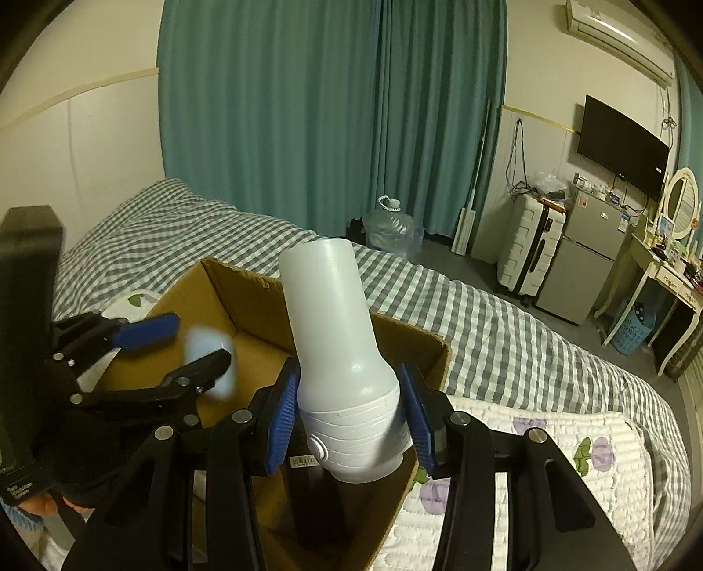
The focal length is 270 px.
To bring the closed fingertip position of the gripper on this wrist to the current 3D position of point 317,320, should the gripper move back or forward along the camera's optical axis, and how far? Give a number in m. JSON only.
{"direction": "back", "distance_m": 0.032}

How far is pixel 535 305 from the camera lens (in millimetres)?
1427

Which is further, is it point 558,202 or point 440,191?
point 440,191

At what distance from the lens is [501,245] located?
5.718 feet

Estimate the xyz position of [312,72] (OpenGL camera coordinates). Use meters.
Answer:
(-0.207, 1.181, -1.063)

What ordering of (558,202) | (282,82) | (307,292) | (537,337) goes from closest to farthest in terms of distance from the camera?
(307,292) → (537,337) → (282,82) → (558,202)

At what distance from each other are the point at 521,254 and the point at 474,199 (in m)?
0.63

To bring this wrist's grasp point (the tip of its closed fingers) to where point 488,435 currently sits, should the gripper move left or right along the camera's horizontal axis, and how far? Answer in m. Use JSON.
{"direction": "right", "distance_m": 0.038}

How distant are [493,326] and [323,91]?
1.52m

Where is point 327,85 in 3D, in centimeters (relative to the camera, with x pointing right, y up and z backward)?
(-13.5, 119.3, -120.1)

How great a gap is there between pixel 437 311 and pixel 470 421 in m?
0.25

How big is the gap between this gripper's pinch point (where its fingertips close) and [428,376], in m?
0.07

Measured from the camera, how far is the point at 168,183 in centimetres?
70.0

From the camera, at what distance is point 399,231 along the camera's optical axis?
143.9 centimetres

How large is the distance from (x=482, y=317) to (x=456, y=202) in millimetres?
1804

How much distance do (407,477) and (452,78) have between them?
2.08 m

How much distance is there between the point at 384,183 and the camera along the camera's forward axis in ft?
6.68

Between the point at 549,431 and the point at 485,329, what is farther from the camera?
the point at 485,329

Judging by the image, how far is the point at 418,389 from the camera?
0.305 feet

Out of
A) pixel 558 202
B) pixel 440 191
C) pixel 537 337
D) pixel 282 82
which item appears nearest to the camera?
pixel 537 337

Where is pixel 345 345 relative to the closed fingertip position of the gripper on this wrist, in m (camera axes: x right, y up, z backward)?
(-0.003, 0.019, 0.032)

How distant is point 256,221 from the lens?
1.652 ft

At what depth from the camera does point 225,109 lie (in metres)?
0.83

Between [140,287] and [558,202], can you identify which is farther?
[558,202]

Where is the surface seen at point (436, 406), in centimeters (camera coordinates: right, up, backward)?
(2.8, -3.7, -8.2)

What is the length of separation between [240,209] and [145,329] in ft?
3.85

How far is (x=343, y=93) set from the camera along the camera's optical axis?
4.408 ft
